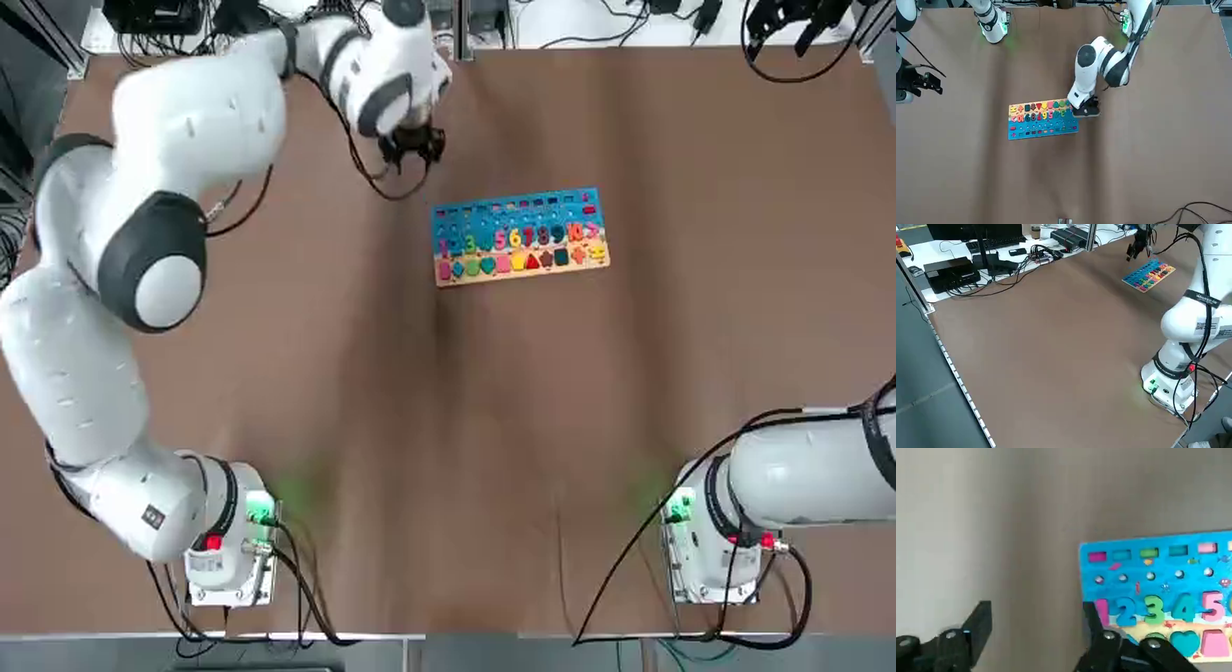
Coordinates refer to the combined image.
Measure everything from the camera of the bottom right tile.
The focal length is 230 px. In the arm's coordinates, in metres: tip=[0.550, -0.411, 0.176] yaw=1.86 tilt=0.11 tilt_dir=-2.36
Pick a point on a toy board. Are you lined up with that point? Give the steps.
Toy board: pixel (1163, 597)
Where the gripper would land: (1052, 565)
Gap right in the picture: about 0.154 m
Gap up in the picture: about -0.043 m
Picture right, in the arm's axes = (cos(yaw), sin(yaw)) = (cos(1.86), sin(1.86)) = (-0.285, 0.958)
Picture up, in the arm's axes = (-sin(yaw), cos(yaw)) = (-0.958, -0.285)
Move = gap right * picture right + gap up * picture up = 0.154 * (-0.285, 0.958) + (-0.043) * (-0.958, -0.285) = (-0.003, 0.160) m
Goal = tip + move = (0.550, -0.411) + (-0.003, 0.160) = (0.547, -0.251) m
Length of the move = sqrt((-0.003)^2 + 0.160^2) = 0.160 m
Lined up (within 0.02 m)? 0.160 >= 0.02, so no
